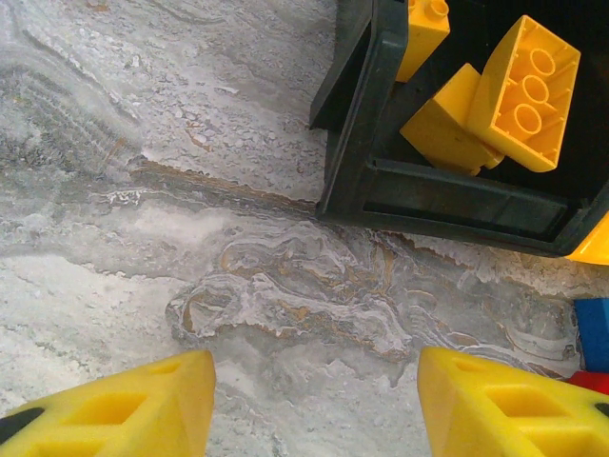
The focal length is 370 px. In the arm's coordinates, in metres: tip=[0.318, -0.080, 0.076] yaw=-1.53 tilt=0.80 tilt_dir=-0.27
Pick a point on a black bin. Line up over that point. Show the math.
Black bin: pixel (382, 186)
Where the gripper would land: (267, 360)
Offset right in the image ≈ 0.033 m
Offset up in the image ≈ 0.062 m
Image right, in the arm's axes = (cos(yaw), sin(yaw)) = (cos(-1.53), sin(-1.53)) = (0.041, -0.999)
Image up, in the arm's axes = (-sin(yaw), cos(yaw)) = (0.999, 0.041)
Move = offset right * image right + offset up * image up = 0.033 * (0.041, -0.999) + 0.062 * (0.999, 0.041) = (0.063, -0.030) m
New position = tip + move = (0.318, -0.080) + (0.063, -0.030) = (0.381, -0.110) m
Distance to move = sqrt(0.063^2 + (-0.030)^2) = 0.070 m
Already lined up (within 0.02 m)? 0.070 >= 0.02, so no
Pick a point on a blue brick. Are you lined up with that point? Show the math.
Blue brick: pixel (593, 311)
Where the gripper would land: (267, 360)
Offset right in the image ≈ 0.169 m
Offset up in the image ≈ 0.023 m
Image right, in the arm's axes = (cos(yaw), sin(yaw)) = (cos(-1.53), sin(-1.53)) = (0.041, -0.999)
Image up, in the arm's axes = (-sin(yaw), cos(yaw)) = (0.999, 0.041)
Move = offset right * image right + offset up * image up = 0.169 * (0.041, -0.999) + 0.023 * (0.999, 0.041) = (0.030, -0.168) m
New position = tip + move = (0.318, -0.080) + (0.030, -0.168) = (0.348, -0.248) m
Distance to move = sqrt(0.030^2 + (-0.168)^2) = 0.171 m
Lined up (within 0.02 m)? 0.171 >= 0.02, so no
